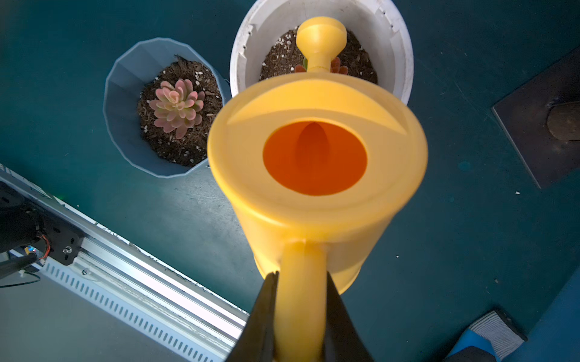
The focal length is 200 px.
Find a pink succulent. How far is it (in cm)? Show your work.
Location: (178, 104)
Endpoints: (163, 129), (192, 84)
Size in the image = sqrt((192 - 163)^2 + (129 - 84)^2) = 54 px
Real size: about 6.1 cm
Distance from the camera = focal length * real size / size in the image = 200 * 6.1 / 54 = 22.6 cm
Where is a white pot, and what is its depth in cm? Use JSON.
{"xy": [373, 19], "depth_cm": 20.0}
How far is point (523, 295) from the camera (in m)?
0.34
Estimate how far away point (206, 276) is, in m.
0.38
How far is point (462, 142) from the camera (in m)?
0.32
